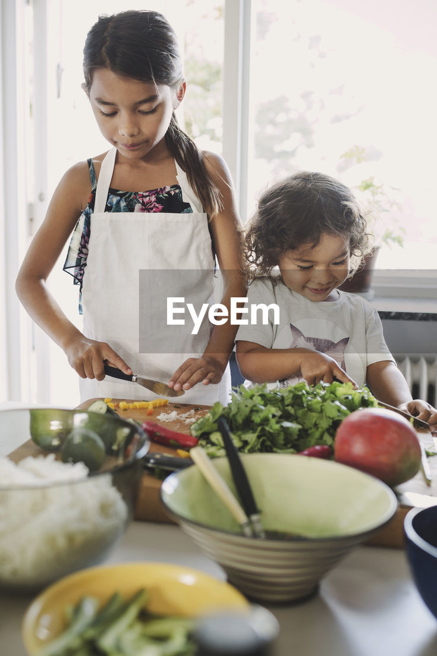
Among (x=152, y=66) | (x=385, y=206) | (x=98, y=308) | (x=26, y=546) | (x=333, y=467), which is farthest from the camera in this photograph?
(x=385, y=206)

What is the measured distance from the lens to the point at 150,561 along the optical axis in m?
0.68

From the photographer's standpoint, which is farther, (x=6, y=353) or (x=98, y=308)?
(x=6, y=353)

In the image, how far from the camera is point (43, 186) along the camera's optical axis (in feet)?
8.37

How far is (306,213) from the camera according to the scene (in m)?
1.58

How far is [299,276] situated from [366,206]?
2.46ft

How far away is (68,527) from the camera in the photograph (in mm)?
547

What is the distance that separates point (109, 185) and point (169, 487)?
105cm

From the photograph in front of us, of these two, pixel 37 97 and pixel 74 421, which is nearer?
pixel 74 421

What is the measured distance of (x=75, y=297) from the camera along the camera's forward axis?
2.70 metres

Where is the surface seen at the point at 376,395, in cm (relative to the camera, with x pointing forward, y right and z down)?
(157, 40, 17)

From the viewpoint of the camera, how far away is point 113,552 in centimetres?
67

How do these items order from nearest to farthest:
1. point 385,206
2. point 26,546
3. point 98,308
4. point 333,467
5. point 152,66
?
point 26,546, point 333,467, point 152,66, point 98,308, point 385,206

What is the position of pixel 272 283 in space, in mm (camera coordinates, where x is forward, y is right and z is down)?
(1682, 146, -122)

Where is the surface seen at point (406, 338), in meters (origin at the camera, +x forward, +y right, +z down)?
(2.42, 0.74, 0.04)

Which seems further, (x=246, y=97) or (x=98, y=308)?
(x=246, y=97)

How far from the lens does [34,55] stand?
2483 mm

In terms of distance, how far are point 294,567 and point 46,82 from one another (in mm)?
2406

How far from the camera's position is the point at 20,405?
1334 millimetres

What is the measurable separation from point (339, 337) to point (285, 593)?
1114 millimetres

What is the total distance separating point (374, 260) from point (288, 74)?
0.85 meters

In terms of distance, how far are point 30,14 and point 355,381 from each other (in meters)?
2.02

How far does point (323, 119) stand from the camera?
244 centimetres
